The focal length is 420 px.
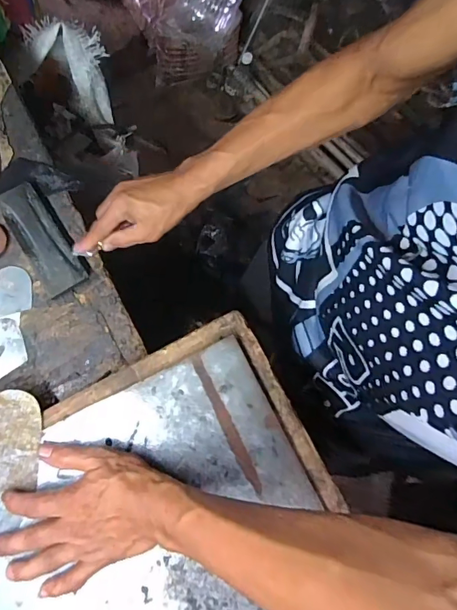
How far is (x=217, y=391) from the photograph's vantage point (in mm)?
466

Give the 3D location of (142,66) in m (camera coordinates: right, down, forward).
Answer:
(-0.346, -0.974, 1.500)

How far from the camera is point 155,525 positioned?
1.327ft

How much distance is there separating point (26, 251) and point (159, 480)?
0.285 m

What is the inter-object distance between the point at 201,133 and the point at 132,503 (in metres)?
1.516

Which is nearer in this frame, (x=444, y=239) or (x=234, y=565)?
(x=444, y=239)

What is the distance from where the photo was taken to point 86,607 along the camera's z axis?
43.9 centimetres

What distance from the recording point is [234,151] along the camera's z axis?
43.1 centimetres

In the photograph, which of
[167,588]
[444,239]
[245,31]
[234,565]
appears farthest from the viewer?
[245,31]

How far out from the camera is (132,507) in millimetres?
411

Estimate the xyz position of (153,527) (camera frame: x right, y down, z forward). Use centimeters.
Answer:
(-7.3, 18.1, 40.7)

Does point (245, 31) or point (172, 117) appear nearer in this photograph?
point (245, 31)

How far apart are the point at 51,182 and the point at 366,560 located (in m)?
0.472

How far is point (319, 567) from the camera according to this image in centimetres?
31.1

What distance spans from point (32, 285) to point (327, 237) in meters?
0.339

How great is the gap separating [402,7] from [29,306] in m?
1.344

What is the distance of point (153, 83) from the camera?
1.519 meters

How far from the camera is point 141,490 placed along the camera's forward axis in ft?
1.347

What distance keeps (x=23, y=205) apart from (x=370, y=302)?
0.397 metres

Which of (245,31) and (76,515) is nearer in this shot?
(76,515)

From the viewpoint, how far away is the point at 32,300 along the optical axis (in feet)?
1.574

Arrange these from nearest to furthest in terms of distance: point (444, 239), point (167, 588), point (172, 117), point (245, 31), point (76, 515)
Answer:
point (444, 239) < point (76, 515) < point (167, 588) < point (245, 31) < point (172, 117)

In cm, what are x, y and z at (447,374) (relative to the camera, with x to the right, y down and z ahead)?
(13.7, 3.6, 32.4)
